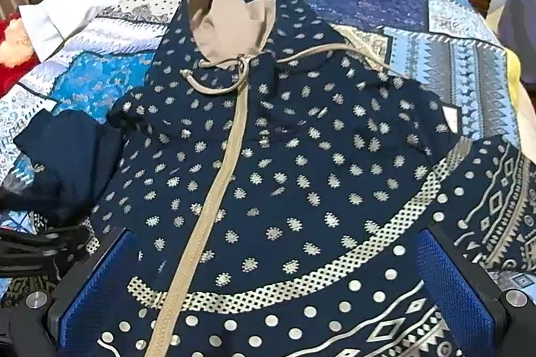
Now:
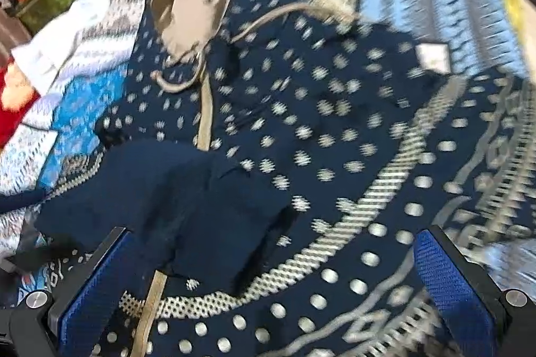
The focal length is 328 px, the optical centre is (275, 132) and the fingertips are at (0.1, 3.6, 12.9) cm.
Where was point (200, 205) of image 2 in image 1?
[231, 207]
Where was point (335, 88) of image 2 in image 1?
[371, 126]
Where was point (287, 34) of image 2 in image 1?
[330, 69]
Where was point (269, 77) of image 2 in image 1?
[306, 103]
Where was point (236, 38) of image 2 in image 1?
[281, 60]
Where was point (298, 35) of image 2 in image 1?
[343, 73]
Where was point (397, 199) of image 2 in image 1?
[415, 227]
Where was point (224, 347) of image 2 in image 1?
[255, 343]
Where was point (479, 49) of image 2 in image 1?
[483, 118]
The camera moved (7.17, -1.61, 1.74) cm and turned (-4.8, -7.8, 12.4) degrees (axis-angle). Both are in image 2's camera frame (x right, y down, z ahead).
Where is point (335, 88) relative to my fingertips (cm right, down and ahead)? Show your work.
Match in image 1: (371, 126)
Lens distortion: small
With the camera's turn undone = (371, 126) rotated by (4.8, 7.8, -12.4) degrees = (416, 71)
Disparity in x = 416 − 335 = 81 px
Pixels from centre = 416 − 275 = 141 px
Depth = (focal length × move right − pixels from centre × move ahead) ÷ disparity = (328 × 7.17 − 141 × 1.74) ÷ 81 = (2351.76 − 245.34) ÷ 81 = 2106.42 ÷ 81 = 26.0 cm
Right of the camera = (x − centre x) × depth ÷ focal length = (335 − 275) × 26.0 ÷ 328 = 4.8 cm
Down from the camera = (y − centre y) × depth ÷ focal length = (88 − 132) × 26.0 ÷ 328 = -3.5 cm
Offset = (right, down, depth) − fingertips = (4.8, -3.5, 26.0) − (0.1, 3.6, 12.9) = (4.7, -7.1, 13.1) cm
Between the fingers? no
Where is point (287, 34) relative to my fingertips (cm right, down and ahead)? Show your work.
Match in image 1: (330, 69)
Lens distortion: small
With the camera's turn undone = (330, 69) rotated by (4.8, 7.8, -12.4) degrees = (360, 22)
Disparity in x = 360 − 287 = 73 px
Pixels from centre = 360 − 275 = 85 px
Depth = (focal length × move right − pixels from centre × move ahead) ÷ disparity = (328 × 7.17 − 85 × 1.74) ÷ 73 = (2351.76 − 147.9) ÷ 73 = 2203.86 ÷ 73 = 30.2 cm
Right of the camera ≈ 1.1 cm
Down from the camera ≈ -9.3 cm
Offset = (right, down, depth) − fingertips = (1.1, -9.3, 30.2) − (0.1, 3.6, 12.9) = (1.0, -12.9, 17.3) cm
Between the fingers? no
